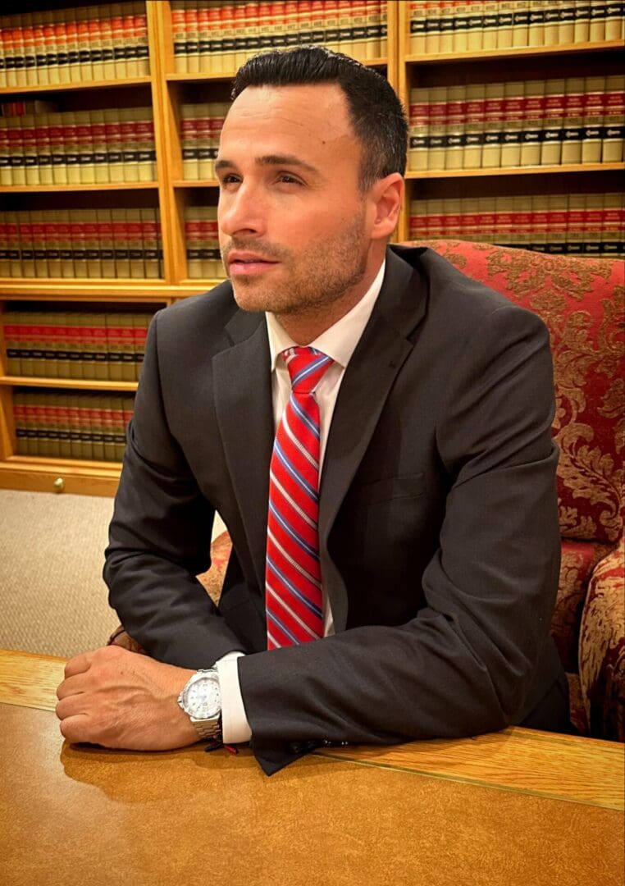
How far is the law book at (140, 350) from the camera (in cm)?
365.8
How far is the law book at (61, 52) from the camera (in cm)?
336.5
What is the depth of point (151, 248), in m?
3.551
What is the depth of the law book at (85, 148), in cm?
347.9
